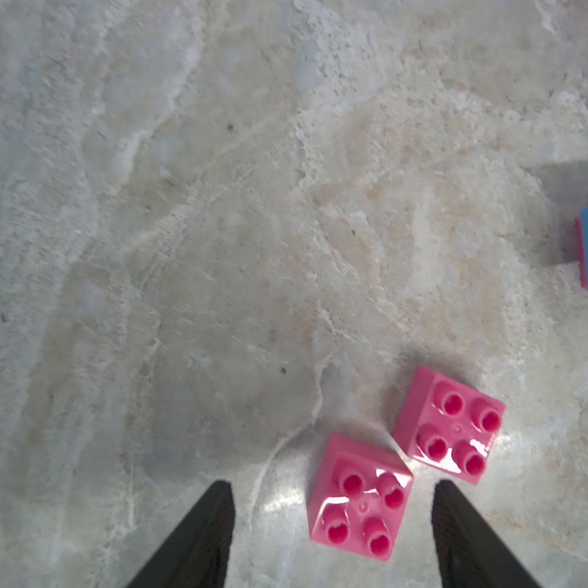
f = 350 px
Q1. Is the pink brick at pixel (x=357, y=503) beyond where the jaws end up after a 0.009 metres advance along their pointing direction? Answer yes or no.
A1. Yes

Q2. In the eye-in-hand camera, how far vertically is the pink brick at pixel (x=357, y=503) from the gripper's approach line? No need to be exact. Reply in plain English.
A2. Around 0.03 metres down, I think.

